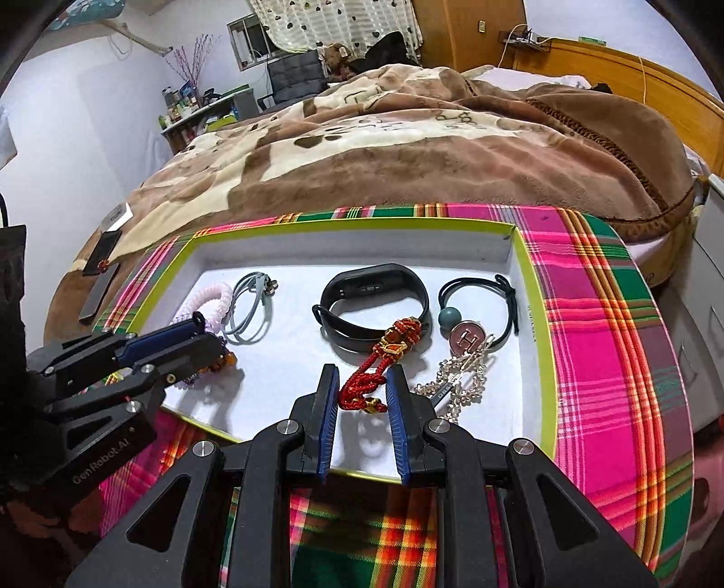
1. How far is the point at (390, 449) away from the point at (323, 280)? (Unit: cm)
12.5 centimetres
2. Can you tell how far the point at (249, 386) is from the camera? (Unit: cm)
15.6 centimetres
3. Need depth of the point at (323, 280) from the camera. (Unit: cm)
20.0 centimetres
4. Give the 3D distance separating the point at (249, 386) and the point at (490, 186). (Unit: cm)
38.8 centimetres
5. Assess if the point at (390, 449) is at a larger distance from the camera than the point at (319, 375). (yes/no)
no
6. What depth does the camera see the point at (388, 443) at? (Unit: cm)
12.3 centimetres
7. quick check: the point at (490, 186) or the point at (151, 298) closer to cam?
the point at (151, 298)
